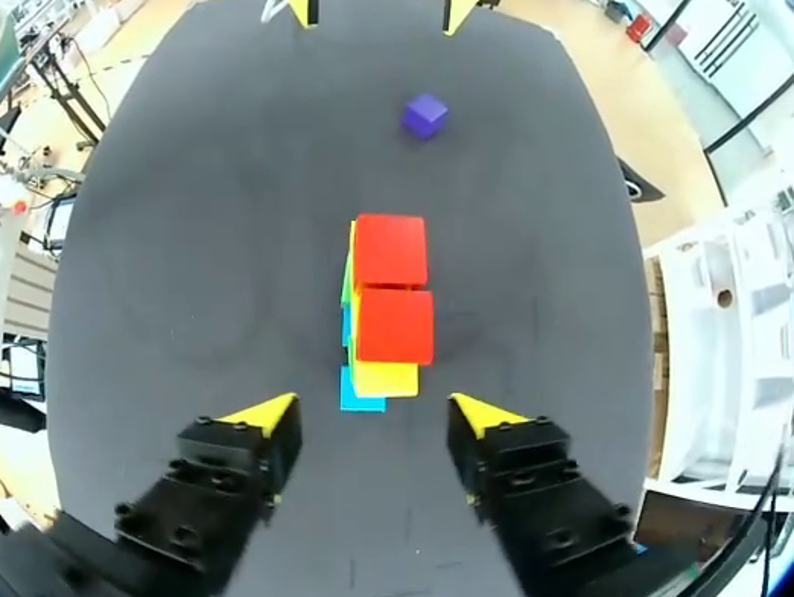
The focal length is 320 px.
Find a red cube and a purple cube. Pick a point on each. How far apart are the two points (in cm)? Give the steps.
Red cube: at (394, 316), depth ≈ 12.9 cm
Purple cube: at (425, 114), depth ≈ 26.9 cm
Gap across the image ≈ 17.2 cm
Depth gap = 26.9 - 12.9 = 14.0 cm
Total distance = √(gap across the image² + depth gap²) = √(17.2² + 14.0²) = 22.2 cm
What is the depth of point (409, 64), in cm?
32.3
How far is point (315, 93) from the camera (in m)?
0.29
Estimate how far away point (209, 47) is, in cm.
30.4
